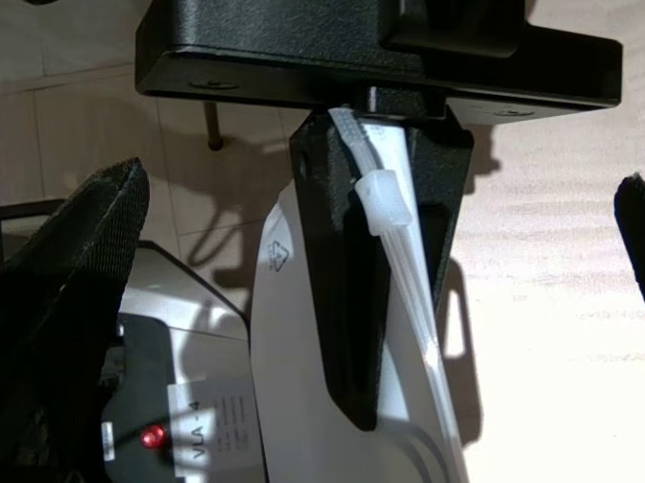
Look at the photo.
Which of these two is further from the camera: pixel (511, 342), the slider at (383, 201)? Tell me briefly.
Answer: For pixel (511, 342) versus the slider at (383, 201), the deeper object is pixel (511, 342).
what depth is pixel (255, 162) at
Tell me briefly.
Answer: Looking through the camera, pixel (255, 162) is about 1.083m away.
Depth ordering question: pixel (290, 288) in front of pixel (279, 37) relative to the camera?
Answer: No
